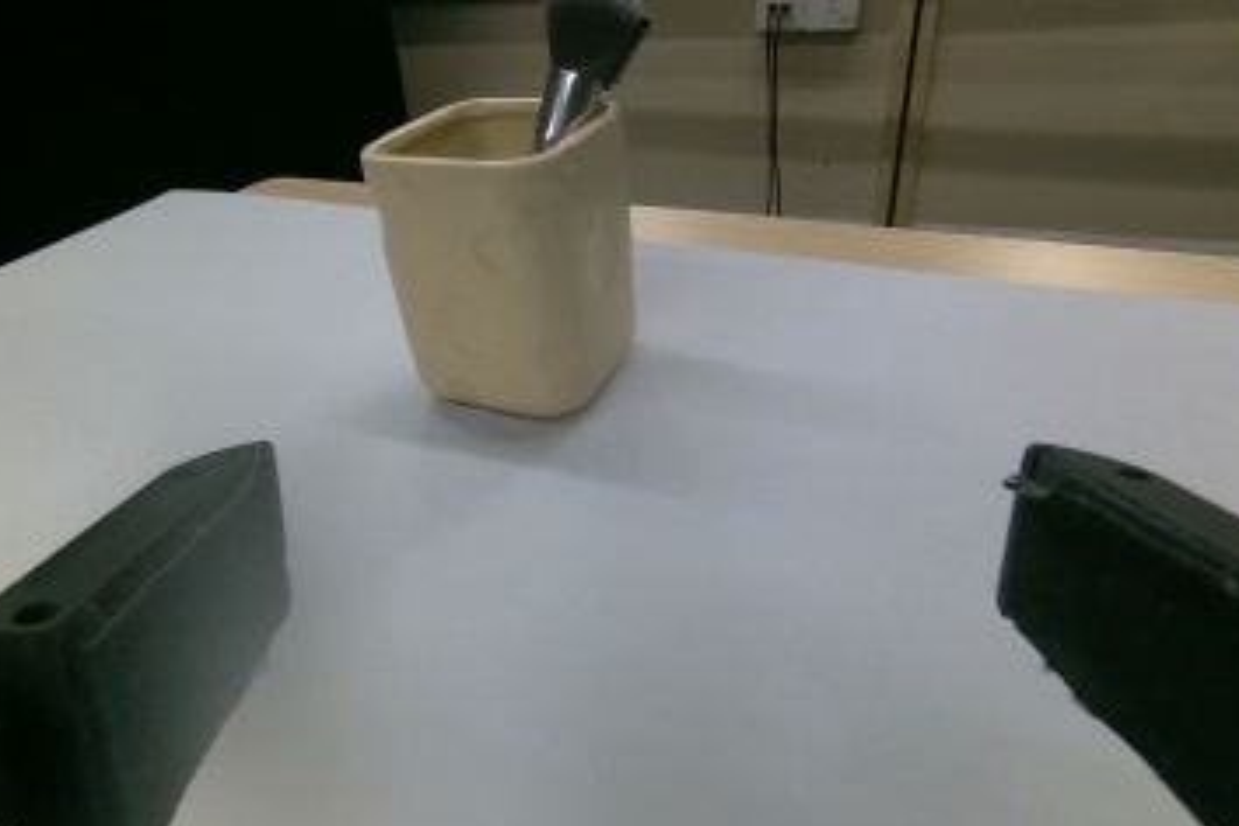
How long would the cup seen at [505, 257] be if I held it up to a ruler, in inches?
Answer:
5.1 in
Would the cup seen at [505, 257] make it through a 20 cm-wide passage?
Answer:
yes
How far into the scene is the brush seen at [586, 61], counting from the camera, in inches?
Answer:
10.8 in
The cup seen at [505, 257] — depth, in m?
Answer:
0.264 m
